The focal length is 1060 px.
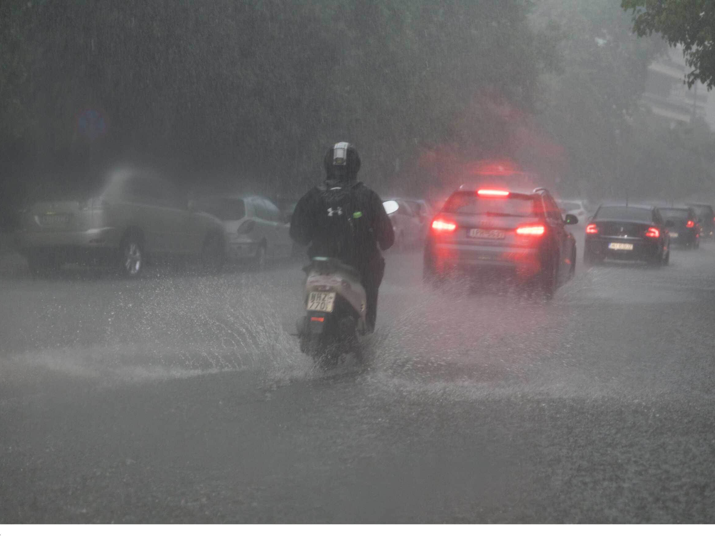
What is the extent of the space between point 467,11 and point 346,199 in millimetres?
32334

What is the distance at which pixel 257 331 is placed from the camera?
1059 centimetres

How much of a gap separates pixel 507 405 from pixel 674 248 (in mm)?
30781

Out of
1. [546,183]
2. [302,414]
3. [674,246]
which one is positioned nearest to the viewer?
[302,414]

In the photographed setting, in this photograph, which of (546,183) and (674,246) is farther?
(546,183)

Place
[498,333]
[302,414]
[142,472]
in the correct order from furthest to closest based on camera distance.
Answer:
[498,333], [302,414], [142,472]

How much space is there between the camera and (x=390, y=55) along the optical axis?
88.3 feet

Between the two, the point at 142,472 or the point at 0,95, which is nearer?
the point at 142,472

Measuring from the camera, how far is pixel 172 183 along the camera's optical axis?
20.6m

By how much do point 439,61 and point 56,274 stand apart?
20554 millimetres

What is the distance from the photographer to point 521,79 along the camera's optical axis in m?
43.1

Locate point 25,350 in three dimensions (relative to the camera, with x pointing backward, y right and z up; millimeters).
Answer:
(-9176, -2862, -708)

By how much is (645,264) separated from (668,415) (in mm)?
19526

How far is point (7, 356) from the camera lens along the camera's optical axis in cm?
881

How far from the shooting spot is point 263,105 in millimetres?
22701

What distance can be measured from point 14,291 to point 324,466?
34.8 ft

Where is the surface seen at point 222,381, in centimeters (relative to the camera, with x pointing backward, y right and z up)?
(-758, -96, -81)

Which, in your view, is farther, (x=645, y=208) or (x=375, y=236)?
(x=645, y=208)

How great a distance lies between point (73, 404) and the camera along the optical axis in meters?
6.70

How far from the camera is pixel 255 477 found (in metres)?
5.02

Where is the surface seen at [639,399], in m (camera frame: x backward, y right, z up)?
(-7.24, 1.92, -0.90)

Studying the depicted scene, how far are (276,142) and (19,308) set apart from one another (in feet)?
39.3

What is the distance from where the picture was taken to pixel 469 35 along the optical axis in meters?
39.2
